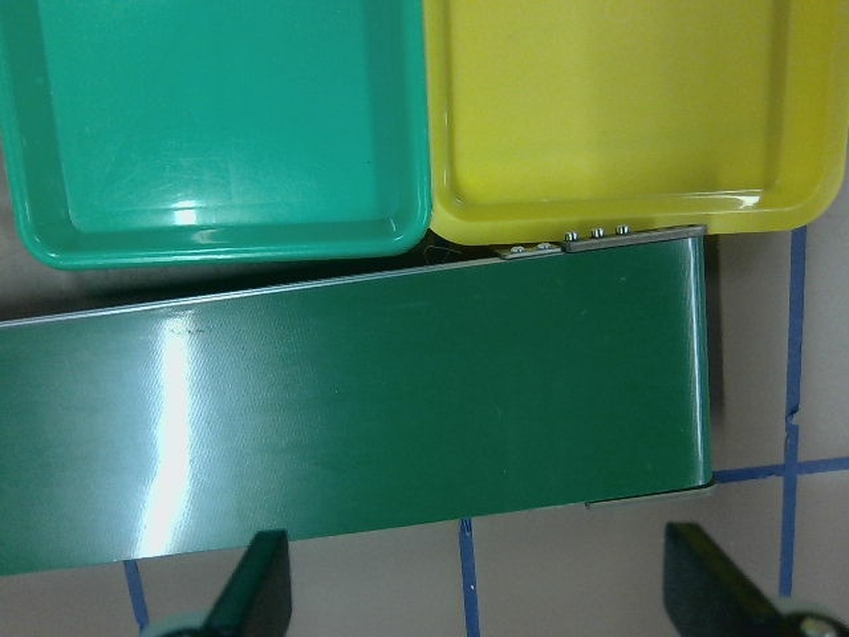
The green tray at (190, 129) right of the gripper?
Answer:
no
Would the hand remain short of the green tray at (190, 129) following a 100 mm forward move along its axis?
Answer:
yes
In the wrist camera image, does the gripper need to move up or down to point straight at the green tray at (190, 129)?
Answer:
up
